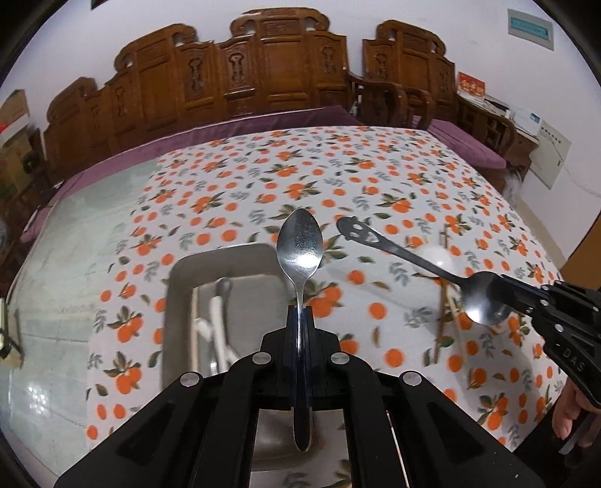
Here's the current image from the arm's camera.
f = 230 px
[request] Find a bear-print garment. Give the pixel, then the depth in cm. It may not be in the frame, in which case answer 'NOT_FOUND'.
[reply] NOT_FOUND
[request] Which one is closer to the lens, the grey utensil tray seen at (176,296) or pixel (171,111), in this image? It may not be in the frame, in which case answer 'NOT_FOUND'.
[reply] The grey utensil tray seen at (176,296)
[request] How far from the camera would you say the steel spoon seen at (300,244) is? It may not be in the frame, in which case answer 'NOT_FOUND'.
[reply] 14.2 centimetres
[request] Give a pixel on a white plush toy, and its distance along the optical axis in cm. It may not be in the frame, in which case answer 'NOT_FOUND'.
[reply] NOT_FOUND
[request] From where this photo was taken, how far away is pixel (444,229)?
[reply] 32.3 centimetres
